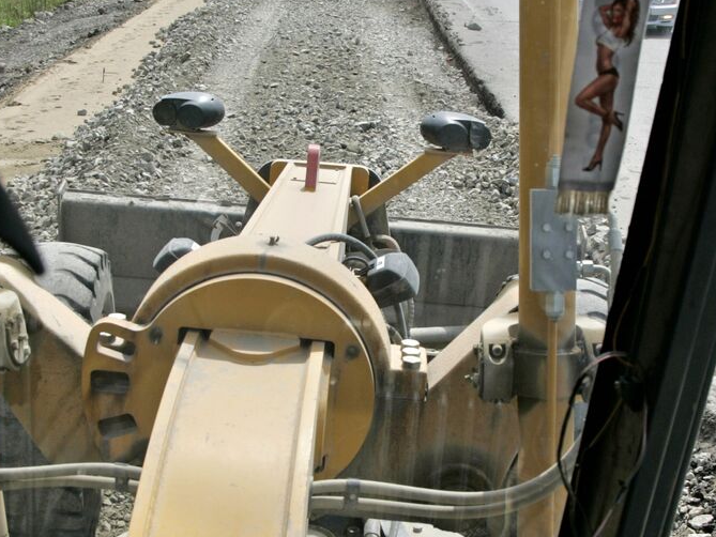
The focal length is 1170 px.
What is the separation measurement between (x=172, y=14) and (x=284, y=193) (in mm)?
18735

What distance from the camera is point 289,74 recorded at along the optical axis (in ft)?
53.3

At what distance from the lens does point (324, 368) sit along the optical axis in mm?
2703

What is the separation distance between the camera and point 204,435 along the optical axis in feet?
7.81

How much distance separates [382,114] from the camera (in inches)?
545

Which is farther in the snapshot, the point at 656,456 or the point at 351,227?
the point at 351,227

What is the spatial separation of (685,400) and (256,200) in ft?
12.5

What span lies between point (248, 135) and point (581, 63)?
10.5 metres

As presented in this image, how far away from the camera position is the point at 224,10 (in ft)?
73.6

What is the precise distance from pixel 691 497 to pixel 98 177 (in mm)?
5880

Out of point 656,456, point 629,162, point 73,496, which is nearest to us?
point 656,456

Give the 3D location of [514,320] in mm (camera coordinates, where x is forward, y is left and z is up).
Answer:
(2930, -388, -129)

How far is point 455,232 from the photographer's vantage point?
5.95m

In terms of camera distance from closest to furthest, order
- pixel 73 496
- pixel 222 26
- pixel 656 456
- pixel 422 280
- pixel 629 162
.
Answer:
pixel 656 456, pixel 73 496, pixel 422 280, pixel 629 162, pixel 222 26

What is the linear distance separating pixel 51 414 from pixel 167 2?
22.1 meters

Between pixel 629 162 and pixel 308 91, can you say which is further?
pixel 308 91

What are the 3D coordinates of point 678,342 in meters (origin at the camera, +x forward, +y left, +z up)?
(1.77, -0.48, -0.11)

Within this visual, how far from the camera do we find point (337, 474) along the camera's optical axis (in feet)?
10.1

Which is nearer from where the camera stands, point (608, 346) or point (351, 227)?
point (608, 346)

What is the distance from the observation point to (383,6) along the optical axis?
2485 centimetres

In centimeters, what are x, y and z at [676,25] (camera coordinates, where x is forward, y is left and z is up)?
(166, -45, 34)

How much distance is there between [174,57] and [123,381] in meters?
14.6

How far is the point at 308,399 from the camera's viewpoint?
2.53 meters
